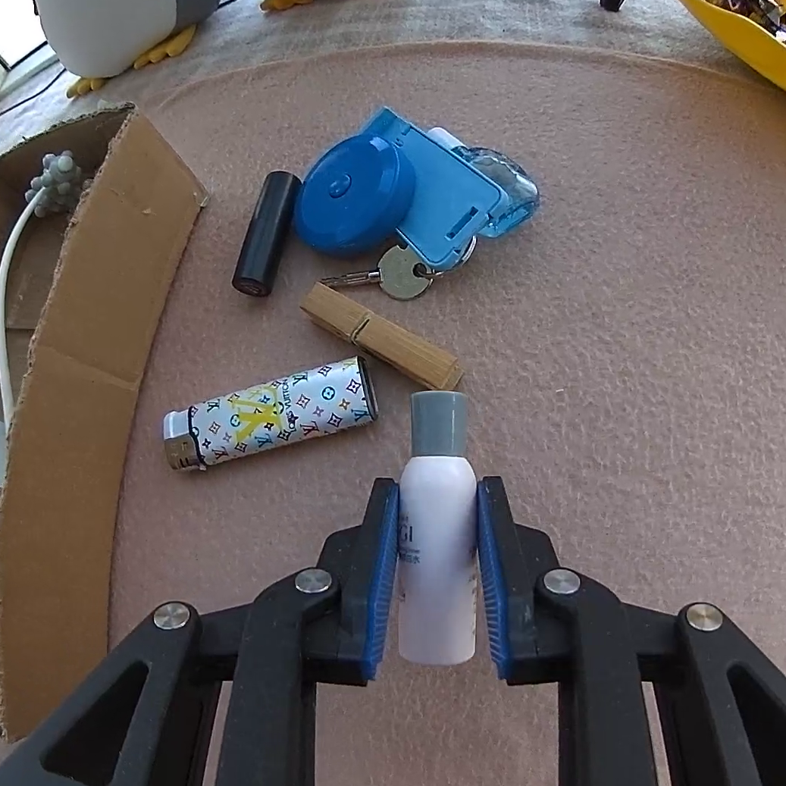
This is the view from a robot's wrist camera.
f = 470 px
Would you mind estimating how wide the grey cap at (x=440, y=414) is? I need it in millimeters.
Best guess: 14 millimeters.

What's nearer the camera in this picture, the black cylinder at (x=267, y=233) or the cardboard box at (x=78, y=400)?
The cardboard box is nearer.

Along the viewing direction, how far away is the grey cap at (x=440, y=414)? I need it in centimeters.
Approximately 11.8 centimeters.

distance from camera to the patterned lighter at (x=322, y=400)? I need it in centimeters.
I'd estimate 14.8 centimeters.

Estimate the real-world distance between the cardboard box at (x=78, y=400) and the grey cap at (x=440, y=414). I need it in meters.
Around 0.128 meters, point to point.

